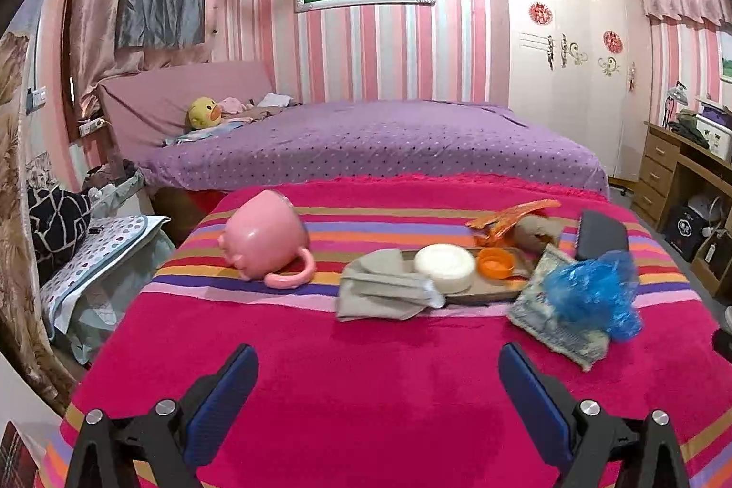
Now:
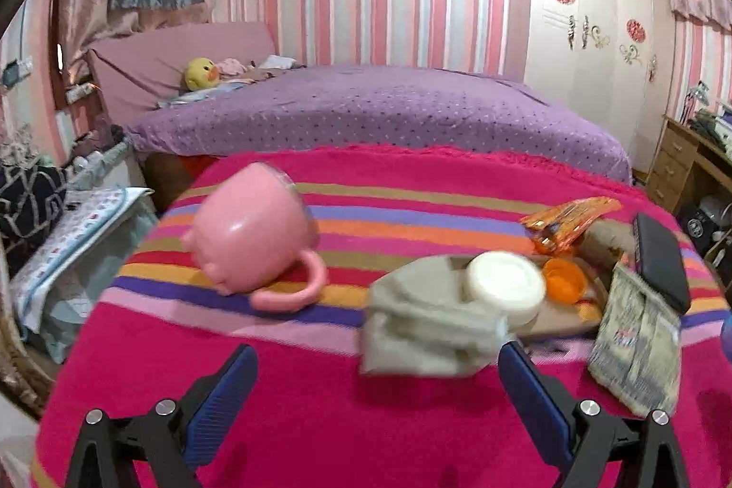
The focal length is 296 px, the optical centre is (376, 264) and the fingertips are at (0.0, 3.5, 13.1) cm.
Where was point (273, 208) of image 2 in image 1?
[279, 221]
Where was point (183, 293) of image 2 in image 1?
[213, 282]
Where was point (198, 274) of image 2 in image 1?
[224, 270]
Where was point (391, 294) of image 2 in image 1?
[357, 270]
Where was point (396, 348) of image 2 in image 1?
[360, 301]
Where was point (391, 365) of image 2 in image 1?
[356, 311]
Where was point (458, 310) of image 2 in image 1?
[399, 275]
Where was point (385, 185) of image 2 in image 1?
[360, 206]
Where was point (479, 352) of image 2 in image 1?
[414, 302]
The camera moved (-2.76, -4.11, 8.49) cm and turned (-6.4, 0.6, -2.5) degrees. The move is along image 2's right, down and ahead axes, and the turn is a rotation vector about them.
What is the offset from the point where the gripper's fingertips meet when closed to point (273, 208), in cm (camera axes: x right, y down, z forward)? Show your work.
Match in image 1: (279, 221)
Lens distortion: too large to triangulate
Depth ≈ 16.6 cm
Right of the camera ≈ -6.1 cm
Down from the camera ≈ -3.3 cm
From the fingertips = (right, down, depth) - fingertips = (-6.1, -3.3, 16.6) - (0.0, 3.5, 13.1) = (-6.1, -6.8, 3.5) cm
Between the fingers? no
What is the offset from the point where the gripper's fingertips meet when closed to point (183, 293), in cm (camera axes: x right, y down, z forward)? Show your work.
Match in image 1: (213, 282)
Lens distortion: too large to triangulate
Depth ≈ 18.7 cm
Right of the camera ≈ -14.5 cm
Down from the camera ≈ 2.2 cm
From the fingertips = (right, down, depth) - fingertips = (-14.5, 2.2, 18.7) - (0.0, 3.5, 13.1) = (-14.5, -1.3, 5.6) cm
Between the fingers? no
